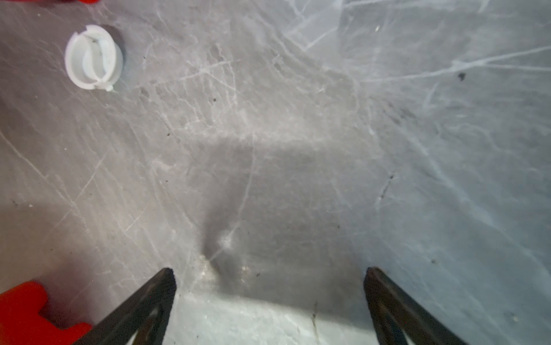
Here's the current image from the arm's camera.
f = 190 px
### Give the depth of the spot at (463, 259) relative to the camera. Use a full sentence.
The distance between the lens and the spot at (463, 259) is 9.5 centimeters.

### How far is the spot at (463, 259) located from the spot at (150, 19)? Use a full sentence.
Measured in 3D, the distance from the spot at (463, 259) to the spot at (150, 19) is 21.4 centimeters.

### What is the depth value of the spot at (274, 150)? Use a full sentence.
The estimated depth of the spot at (274, 150) from the camera is 10.9 centimeters.

### Depth check: is the spot at (93, 159) in front of the spot at (471, 313) from the camera's point of view? Answer yes or no.
No.

### Using depth, how far is the spot at (225, 290) from the spot at (93, 159)? Use a full sentence.
Between the spot at (225, 290) and the spot at (93, 159), the distance is 11.6 centimeters.

### Please give distance of the spot at (274, 150) from the spot at (471, 313). Use a full sentence.
The spot at (274, 150) and the spot at (471, 313) are 12.3 centimeters apart.

### Guess how far the spot at (225, 290) is from the lens. Use a full sentence.
As far as I can tell, the spot at (225, 290) is 11.4 centimeters from the camera.

